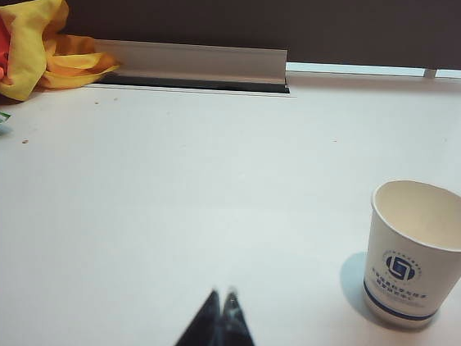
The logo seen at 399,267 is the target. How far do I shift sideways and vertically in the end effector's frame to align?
Right by 98 mm, down by 96 mm.

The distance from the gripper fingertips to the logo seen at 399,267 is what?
175 mm.

